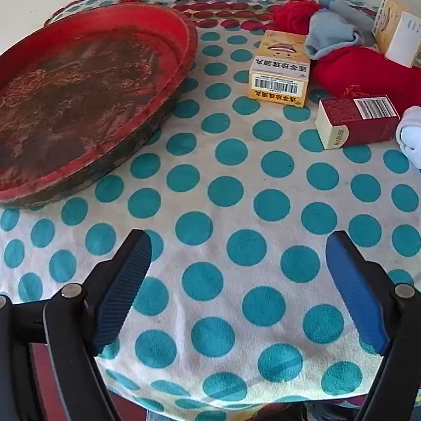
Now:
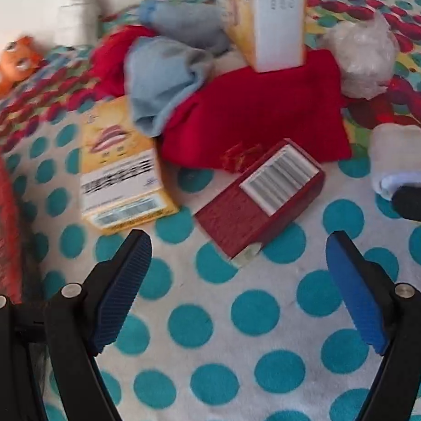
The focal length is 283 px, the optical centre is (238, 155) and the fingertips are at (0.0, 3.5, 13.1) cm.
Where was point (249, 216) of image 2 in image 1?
[351, 113]
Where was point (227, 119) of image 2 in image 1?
[360, 68]
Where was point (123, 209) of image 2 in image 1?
[276, 81]
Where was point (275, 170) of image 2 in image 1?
[374, 103]
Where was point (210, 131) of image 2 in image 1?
[348, 69]
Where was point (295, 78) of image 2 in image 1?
[403, 73]
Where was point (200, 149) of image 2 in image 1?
[336, 78]
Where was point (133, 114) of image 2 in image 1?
[307, 41]
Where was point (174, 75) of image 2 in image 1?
[343, 32]
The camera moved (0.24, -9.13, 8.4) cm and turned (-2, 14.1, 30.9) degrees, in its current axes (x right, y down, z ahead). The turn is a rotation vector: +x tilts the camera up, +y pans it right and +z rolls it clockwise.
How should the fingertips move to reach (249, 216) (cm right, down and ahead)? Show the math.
Same point in image 1: (351, 113)
Lens distortion: small
With the camera's turn undone = (351, 113) rotated by (2, -14.1, -30.9) degrees = (242, 74)
Disparity in y = 74 − 216 = -142 px
Pixels from centre = 74 − 155 = -81 px
Depth = (focal length × move down − pixels from centre × move ahead) / disparity = (283 × (-9.13) − (-81) × 8.4) / (-142) = (-2583.79 − (-680.4)) / (-142) = -1903.39 / (-142) = 13.4 cm
Right of the camera = (x − centre x) × depth / focal length = (249 − 238) × 13.4 / 283 = 0.5 cm
Down from the camera = (y − centre y) × depth / focal length = (216 − 155) × 13.4 / 283 = 2.9 cm
Offset = (right, down, depth) − fingertips = (0.5, 2.9, 13.4) − (0.0, 3.5, 13.1) = (0.5, -0.6, 0.3) cm
Between the fingers? yes
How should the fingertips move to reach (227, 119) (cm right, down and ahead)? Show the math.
Same point in image 1: (360, 68)
Lens distortion: too large to triangulate
Depth by eye ≈ 14.2 cm
Right of the camera = (x − centre x) × depth / focal length = (227 − 238) × 14.2 / 283 = -0.6 cm
Down from the camera = (y − centre y) × depth / focal length = (119 − 155) × 14.2 / 283 = -1.8 cm
Offset = (right, down, depth) − fingertips = (-0.6, -1.8, 14.2) − (0.0, 3.5, 13.1) = (-0.6, -5.3, 1.1) cm
Between the fingers? no
